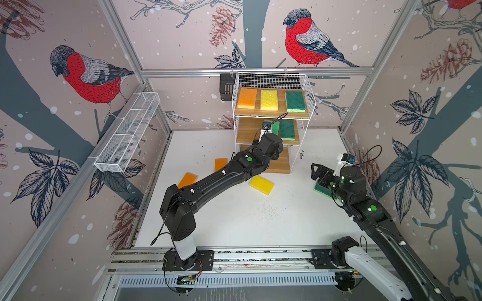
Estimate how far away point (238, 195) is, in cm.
96.8
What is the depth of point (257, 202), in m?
0.915
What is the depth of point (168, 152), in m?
1.128
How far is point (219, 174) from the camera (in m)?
0.504
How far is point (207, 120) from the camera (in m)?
1.225
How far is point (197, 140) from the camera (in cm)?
117.9
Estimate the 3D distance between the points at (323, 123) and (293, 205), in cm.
63.0
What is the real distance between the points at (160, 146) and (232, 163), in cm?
82.9
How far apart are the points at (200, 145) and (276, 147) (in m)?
0.683
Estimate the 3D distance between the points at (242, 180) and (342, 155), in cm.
38.6
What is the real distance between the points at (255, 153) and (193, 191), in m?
0.229
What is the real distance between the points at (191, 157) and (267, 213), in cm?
55.3
